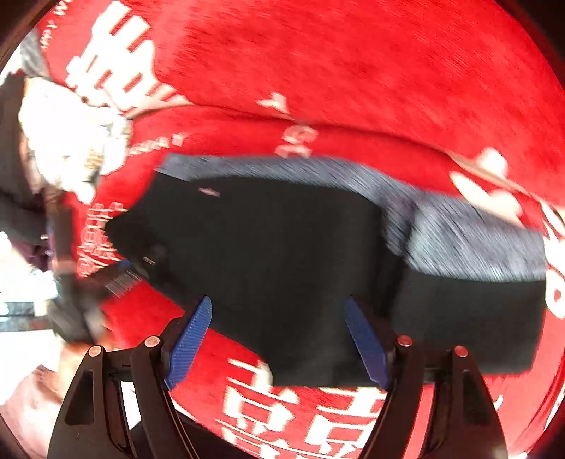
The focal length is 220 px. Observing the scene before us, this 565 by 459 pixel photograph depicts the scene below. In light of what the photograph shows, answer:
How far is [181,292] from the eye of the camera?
8.64 inches

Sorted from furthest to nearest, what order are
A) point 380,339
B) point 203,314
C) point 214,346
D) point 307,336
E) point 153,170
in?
1. point 153,170
2. point 214,346
3. point 307,336
4. point 203,314
5. point 380,339

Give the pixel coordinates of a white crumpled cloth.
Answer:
(70, 135)

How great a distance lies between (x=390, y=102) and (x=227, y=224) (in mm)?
207

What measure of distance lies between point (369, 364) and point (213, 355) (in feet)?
0.663

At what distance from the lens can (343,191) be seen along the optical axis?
0.189 metres

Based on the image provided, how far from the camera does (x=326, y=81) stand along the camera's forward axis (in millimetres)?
164

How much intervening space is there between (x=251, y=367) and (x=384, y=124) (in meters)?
0.296

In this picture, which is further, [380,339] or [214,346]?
[214,346]

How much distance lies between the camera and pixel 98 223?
1.116ft

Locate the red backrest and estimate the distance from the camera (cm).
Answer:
[353, 71], 14.0 cm

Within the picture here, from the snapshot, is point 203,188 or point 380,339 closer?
point 380,339

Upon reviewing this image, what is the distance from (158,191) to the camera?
0.286m

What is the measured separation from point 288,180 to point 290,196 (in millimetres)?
19

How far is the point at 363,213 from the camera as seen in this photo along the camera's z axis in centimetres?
18.0

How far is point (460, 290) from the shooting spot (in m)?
0.132

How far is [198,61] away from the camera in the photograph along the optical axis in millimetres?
189

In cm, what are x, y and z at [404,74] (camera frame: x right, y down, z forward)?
(10.6, -13.8, 11.7)

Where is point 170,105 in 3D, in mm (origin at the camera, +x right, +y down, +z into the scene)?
(-200, -253, 313)
